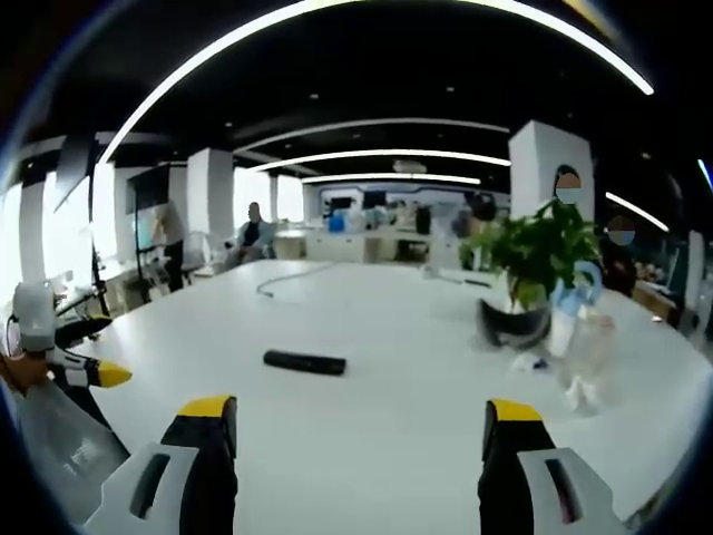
Find out if the leafy green potted plant @ (535, 254) is farther than 0.17 m from the camera
Return a boolean.
true
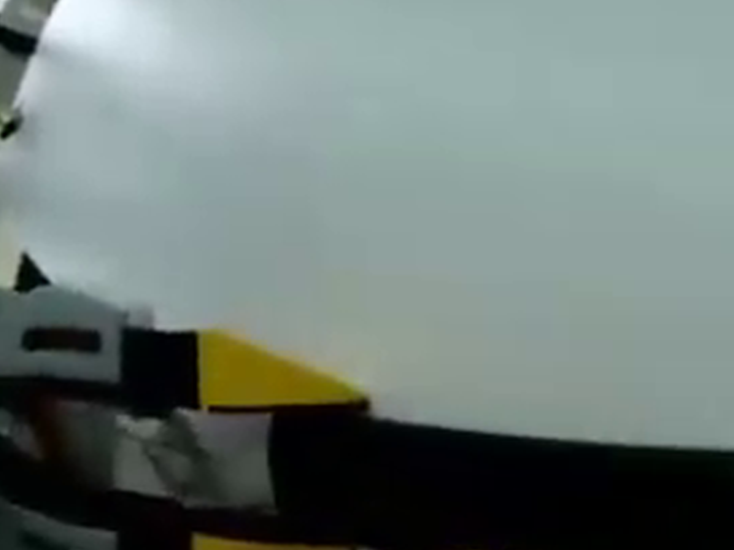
Find out if the remote @ (562, 516) is farther than 0.056 m from the camera
Return a boolean.
true
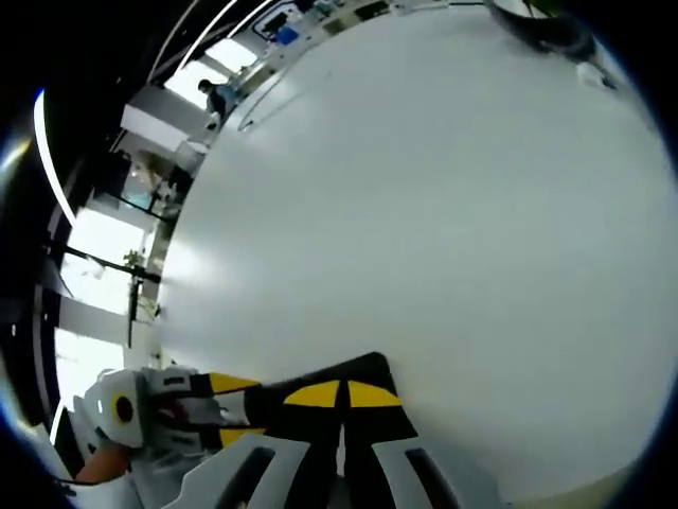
Find out if the dark remote @ (369, 368) is farther than 0.1 m from the camera
Return a boolean.
true
